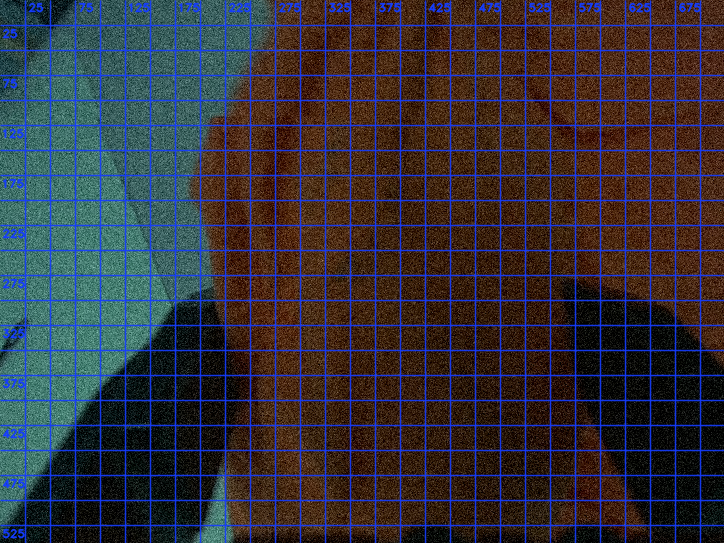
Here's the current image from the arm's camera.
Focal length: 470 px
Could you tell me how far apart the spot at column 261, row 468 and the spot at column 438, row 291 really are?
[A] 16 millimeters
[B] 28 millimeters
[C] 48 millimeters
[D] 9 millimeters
C
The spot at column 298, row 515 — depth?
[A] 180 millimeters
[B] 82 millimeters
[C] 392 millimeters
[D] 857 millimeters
B
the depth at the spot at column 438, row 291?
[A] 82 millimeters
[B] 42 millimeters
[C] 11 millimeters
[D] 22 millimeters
A
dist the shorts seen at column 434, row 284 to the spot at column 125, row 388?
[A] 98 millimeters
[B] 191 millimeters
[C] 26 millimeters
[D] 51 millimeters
D
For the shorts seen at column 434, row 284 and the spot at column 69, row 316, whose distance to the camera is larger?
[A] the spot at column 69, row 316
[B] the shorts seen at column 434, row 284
A
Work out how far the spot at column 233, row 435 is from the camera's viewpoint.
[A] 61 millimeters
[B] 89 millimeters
B
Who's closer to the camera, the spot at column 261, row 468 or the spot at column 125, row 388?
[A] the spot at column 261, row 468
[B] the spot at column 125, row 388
B
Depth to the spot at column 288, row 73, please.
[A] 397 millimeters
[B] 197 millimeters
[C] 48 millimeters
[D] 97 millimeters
D
